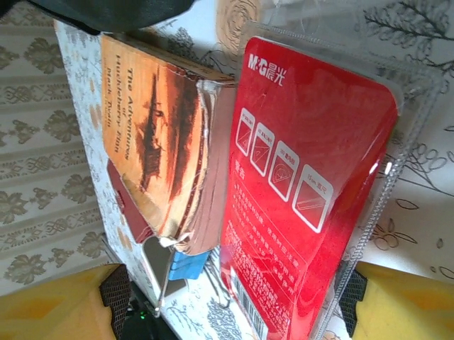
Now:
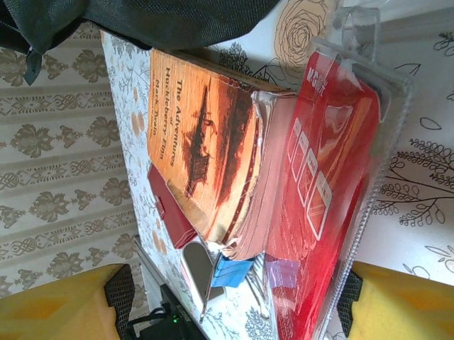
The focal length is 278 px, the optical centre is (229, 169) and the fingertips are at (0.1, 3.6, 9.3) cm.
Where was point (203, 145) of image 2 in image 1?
[155, 137]
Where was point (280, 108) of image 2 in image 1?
[224, 98]
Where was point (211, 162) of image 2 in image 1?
[163, 155]
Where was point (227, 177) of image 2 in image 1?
[178, 170]
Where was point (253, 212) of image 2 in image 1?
[204, 206]
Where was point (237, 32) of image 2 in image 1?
[175, 9]
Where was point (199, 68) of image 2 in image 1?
[148, 55]
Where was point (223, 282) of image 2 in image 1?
[181, 274]
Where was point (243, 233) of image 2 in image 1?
[196, 227]
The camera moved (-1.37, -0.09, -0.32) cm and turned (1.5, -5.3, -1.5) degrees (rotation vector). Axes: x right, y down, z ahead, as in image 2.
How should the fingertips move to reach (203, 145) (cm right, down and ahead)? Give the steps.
Match in image 1: (155, 137)
Lens distortion: small
Corrected for the turn = (155, 137) rotated by (-1.5, 5.3, 1.5) degrees = (183, 143)
Disparity in x = 183 - 203 = -20 px
Pixels from centre = 183 - 229 = -46 px
Depth = (focal length * move right - pixels from centre * move ahead) / disparity = (278 * (-1.37) - (-46) * (-0.32)) / (-20) = (-380.86 - 14.72) / (-20) = -395.58 / (-20) = 19.8 cm
Right of the camera = (x - centre x) * depth / focal length = (203 - 229) * 19.8 / 278 = -1.9 cm
Down from the camera = (y - centre y) * depth / focal length = (145 - 169) * 19.8 / 278 = -1.7 cm
Offset = (right, down, depth) - fingertips = (-1.9, -1.7, 19.8) - (0.1, 3.6, 9.3) = (-2.0, -5.3, 10.5) cm
Between the fingers? no
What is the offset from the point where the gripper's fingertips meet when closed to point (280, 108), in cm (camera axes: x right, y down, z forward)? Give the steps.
Match in image 1: (224, 98)
Lens distortion: small
Corrected for the turn = (224, 98) rotated by (-1.5, 5.3, 1.5) degrees = (251, 106)
Disparity in x = 251 - 280 = -29 px
Pixels from centre = 251 - 229 = 22 px
Depth = (focal length * move right - pixels from centre * move ahead) / disparity = (278 * (-1.37) - 22 * (-0.32)) / (-29) = (-380.86 - (-7.04)) / (-29) = -373.82 / (-29) = 12.9 cm
Right of the camera = (x - centre x) * depth / focal length = (280 - 229) * 12.9 / 278 = 2.4 cm
Down from the camera = (y - centre y) * depth / focal length = (108 - 169) * 12.9 / 278 = -2.8 cm
Offset = (right, down, depth) - fingertips = (2.4, -2.8, 12.9) - (0.1, 3.6, 9.3) = (2.3, -6.4, 3.6) cm
Between the fingers? no
